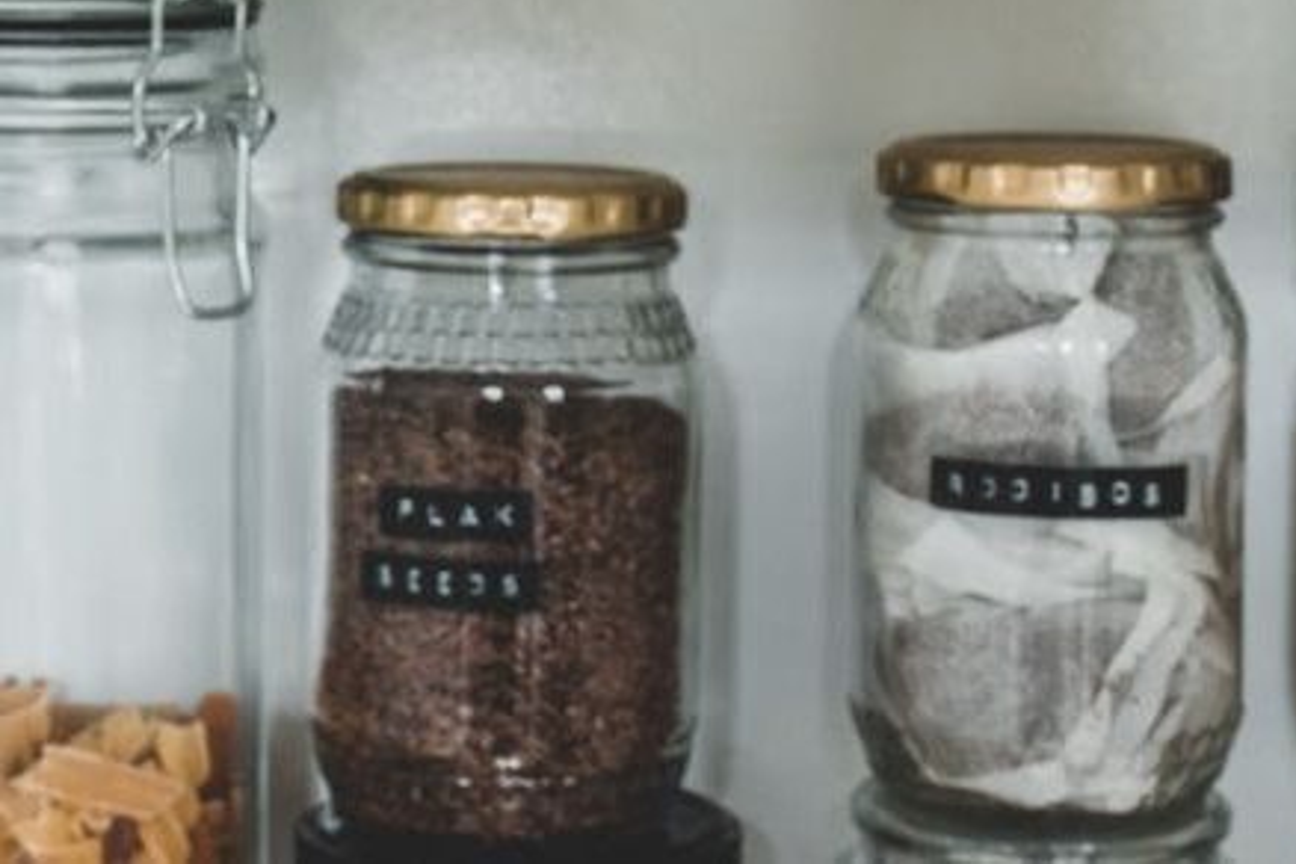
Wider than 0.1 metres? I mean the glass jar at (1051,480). Nope.
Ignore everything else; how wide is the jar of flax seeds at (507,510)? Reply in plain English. 0.071 metres or so.
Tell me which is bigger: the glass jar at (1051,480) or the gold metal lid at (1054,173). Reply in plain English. The glass jar is the larger one.
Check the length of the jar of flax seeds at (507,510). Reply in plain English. My estimate is 0.134 metres.
